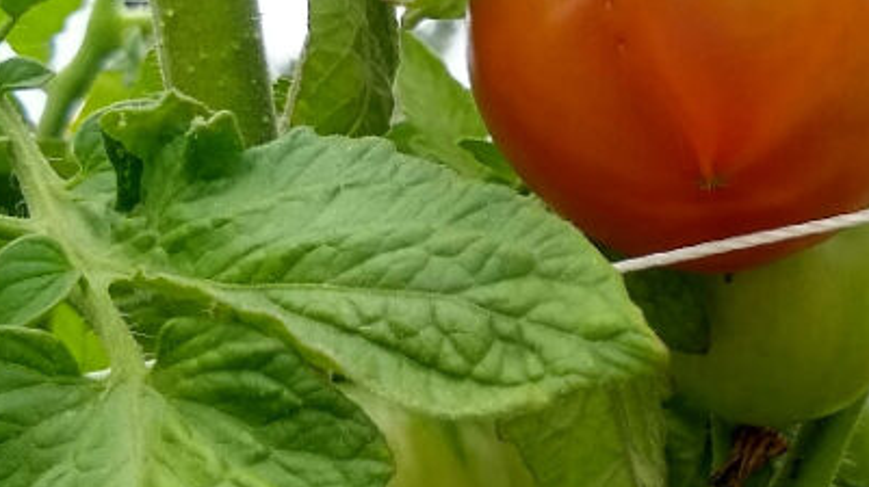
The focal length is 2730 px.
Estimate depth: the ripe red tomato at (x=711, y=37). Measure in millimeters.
It's roughly 393 millimeters from the lens.
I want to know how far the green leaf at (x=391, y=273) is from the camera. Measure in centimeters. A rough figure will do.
I'd estimate 36 centimeters.
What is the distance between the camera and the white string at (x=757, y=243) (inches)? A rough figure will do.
Looks like 16 inches.
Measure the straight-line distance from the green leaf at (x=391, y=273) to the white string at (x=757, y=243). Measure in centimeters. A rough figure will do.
Around 6 centimeters, point to point.
